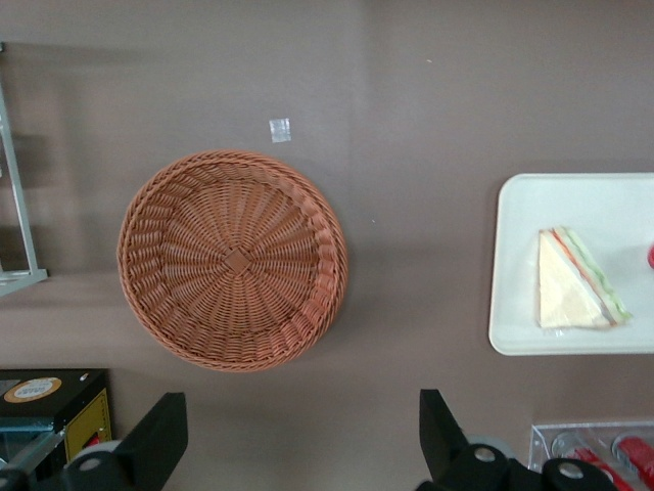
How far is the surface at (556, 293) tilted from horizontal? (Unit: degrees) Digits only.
4
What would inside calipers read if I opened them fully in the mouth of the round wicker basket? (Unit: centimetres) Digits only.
27.6
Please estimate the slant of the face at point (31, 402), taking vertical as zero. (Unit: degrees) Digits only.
1
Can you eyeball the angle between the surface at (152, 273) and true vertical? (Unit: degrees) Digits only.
35
